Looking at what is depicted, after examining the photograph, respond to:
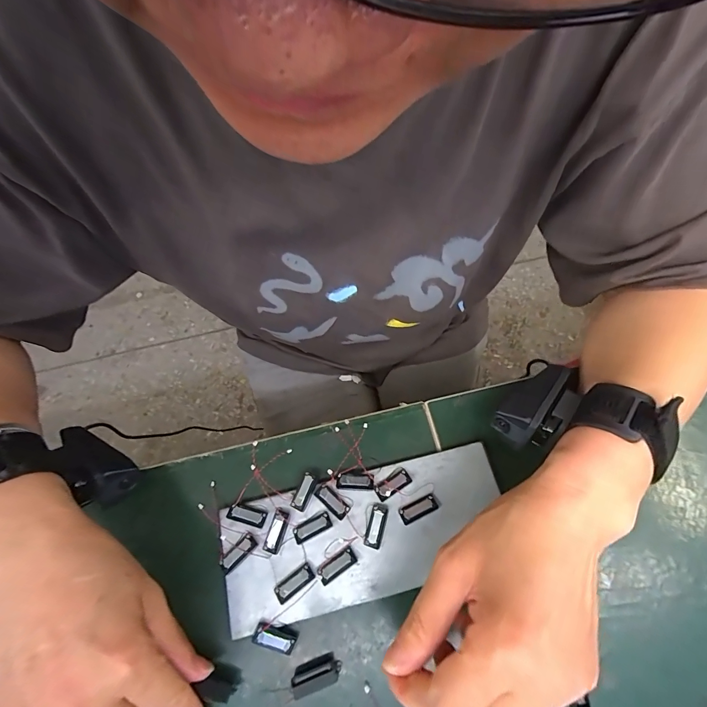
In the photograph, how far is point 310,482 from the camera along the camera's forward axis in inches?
10.63

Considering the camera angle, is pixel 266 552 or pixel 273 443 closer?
pixel 266 552

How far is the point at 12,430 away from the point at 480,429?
32.2 cm

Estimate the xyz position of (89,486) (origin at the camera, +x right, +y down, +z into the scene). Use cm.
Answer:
(-17.9, 9.0, 24.8)

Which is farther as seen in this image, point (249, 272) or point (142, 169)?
point (249, 272)

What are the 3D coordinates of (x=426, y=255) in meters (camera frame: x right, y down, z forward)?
(0.059, -0.079, 0.294)

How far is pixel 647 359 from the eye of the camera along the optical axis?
9.18 inches

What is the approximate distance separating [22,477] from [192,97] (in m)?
0.235

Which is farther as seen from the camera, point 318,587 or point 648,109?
point 318,587

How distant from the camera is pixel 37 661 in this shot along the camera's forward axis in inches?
7.01

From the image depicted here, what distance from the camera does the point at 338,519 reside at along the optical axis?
0.264m

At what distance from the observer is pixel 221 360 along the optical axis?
1.095 meters

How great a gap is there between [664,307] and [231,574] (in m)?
0.350

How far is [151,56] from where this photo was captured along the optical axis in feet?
0.581

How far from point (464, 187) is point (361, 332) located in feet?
0.555

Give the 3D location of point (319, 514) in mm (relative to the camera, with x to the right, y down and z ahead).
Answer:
(-24, 117, 266)

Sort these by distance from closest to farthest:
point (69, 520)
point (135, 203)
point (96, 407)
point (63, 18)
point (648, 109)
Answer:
point (63, 18)
point (648, 109)
point (69, 520)
point (135, 203)
point (96, 407)

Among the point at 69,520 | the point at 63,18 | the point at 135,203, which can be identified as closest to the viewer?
the point at 63,18

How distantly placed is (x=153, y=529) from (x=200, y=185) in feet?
0.791

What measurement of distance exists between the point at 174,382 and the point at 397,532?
0.983 m

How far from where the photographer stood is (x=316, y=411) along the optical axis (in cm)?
44.5

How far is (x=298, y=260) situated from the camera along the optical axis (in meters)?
0.285

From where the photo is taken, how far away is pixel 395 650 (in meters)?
0.185
